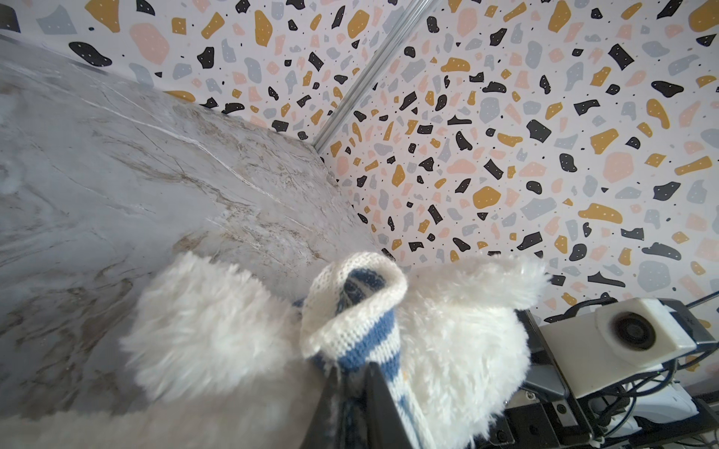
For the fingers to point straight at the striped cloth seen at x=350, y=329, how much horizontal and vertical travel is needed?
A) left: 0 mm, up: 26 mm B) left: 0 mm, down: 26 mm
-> A) left: 0 mm, up: 26 mm
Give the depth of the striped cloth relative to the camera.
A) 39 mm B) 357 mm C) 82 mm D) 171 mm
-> C) 82 mm
